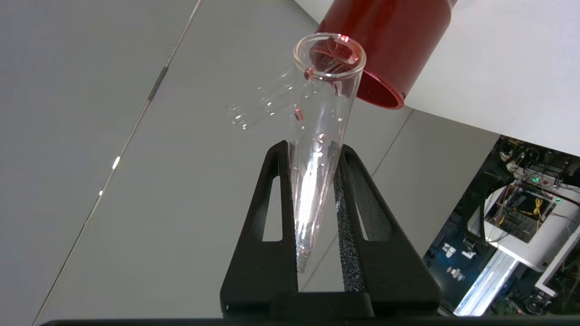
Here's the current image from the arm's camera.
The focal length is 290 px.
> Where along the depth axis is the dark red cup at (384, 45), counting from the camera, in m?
0.175 m
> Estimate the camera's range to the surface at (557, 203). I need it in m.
2.019 m
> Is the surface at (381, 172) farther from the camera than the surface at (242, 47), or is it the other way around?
The surface at (381, 172)
